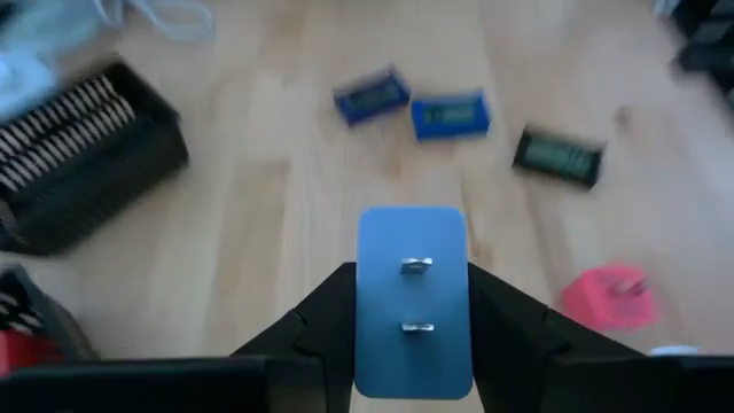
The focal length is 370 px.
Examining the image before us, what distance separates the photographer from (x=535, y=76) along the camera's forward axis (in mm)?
346

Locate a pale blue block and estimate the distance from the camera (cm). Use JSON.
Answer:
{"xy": [413, 301], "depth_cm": 8.7}

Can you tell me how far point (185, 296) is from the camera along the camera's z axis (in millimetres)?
262

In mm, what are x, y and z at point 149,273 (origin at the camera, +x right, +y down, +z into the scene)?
(-163, 47, 273)

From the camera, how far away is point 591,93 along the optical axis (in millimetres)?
332

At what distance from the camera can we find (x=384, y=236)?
93 mm

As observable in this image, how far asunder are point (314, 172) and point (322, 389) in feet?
0.844

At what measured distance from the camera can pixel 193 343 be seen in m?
0.246

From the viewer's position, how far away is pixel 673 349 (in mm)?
217

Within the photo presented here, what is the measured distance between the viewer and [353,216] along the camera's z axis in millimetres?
286

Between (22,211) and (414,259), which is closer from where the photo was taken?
(414,259)

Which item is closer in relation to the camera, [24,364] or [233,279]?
[24,364]

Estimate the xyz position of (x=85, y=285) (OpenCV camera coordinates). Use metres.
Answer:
(-0.211, 0.056, 0.272)

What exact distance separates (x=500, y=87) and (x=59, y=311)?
374 mm

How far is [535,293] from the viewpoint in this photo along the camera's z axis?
247mm

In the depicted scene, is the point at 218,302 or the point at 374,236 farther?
the point at 218,302

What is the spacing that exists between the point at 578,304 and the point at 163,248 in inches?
11.49

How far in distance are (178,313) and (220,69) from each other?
0.251 meters
